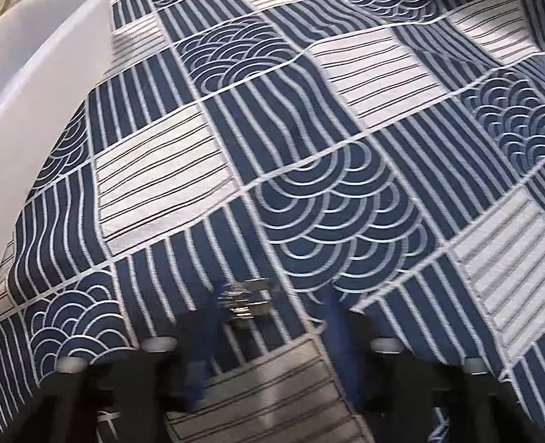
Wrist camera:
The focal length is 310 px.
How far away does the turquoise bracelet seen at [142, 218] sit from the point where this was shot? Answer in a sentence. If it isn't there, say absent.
absent

What's the length of the vector from the spot at [225, 30] to the blurred silver trinket seen at [247, 305]? Tell me briefly. If it isn't there, say absent.
Somewhere around 0.192 metres.

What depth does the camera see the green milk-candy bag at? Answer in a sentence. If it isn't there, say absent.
absent

